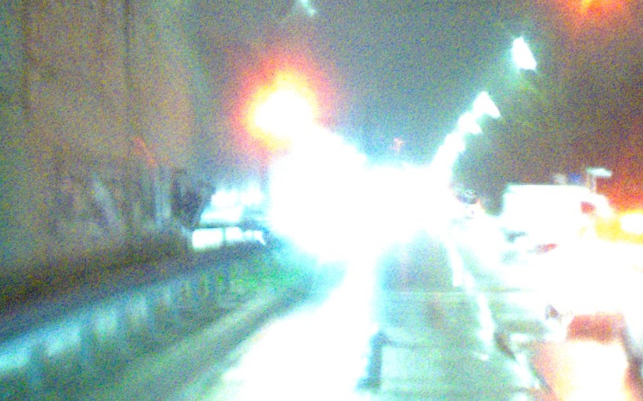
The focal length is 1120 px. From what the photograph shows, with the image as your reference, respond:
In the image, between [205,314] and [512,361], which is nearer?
[512,361]

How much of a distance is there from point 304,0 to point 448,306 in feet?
29.2

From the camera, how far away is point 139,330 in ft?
39.4

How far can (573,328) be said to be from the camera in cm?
1345

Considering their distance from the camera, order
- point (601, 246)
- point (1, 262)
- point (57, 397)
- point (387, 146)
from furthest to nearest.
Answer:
1. point (387, 146)
2. point (601, 246)
3. point (1, 262)
4. point (57, 397)

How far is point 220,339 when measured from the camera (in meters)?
11.4

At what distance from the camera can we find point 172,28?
16249mm

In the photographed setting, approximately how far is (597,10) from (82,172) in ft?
47.5

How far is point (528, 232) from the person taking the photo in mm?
35047

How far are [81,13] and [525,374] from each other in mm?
5586

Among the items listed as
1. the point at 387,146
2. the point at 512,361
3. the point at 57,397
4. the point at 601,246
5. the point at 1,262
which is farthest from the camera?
the point at 387,146

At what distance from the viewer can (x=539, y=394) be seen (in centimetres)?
911

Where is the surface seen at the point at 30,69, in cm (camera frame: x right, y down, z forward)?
(-251, -108, 981)

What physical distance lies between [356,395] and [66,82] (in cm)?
424

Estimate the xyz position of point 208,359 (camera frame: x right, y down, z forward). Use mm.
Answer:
(-1048, 1417, 10425)

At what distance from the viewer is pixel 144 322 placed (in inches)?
520

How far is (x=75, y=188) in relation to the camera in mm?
10943

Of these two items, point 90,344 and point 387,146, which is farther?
point 387,146

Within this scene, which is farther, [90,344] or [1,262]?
[90,344]

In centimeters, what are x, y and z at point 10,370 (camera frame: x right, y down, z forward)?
(-257, 134, 933)

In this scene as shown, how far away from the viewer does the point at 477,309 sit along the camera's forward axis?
54.4 feet

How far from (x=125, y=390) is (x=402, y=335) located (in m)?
5.12

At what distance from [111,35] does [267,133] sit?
36.0ft
